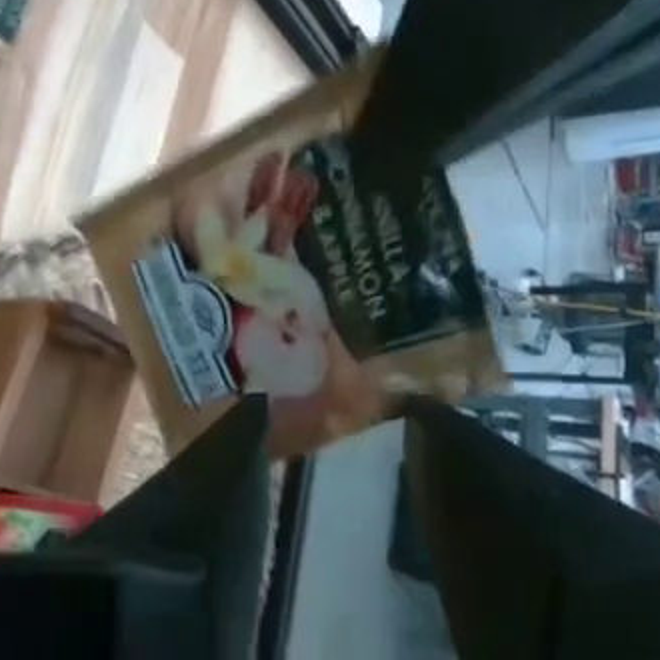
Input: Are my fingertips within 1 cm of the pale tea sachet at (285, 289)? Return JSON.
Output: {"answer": false}
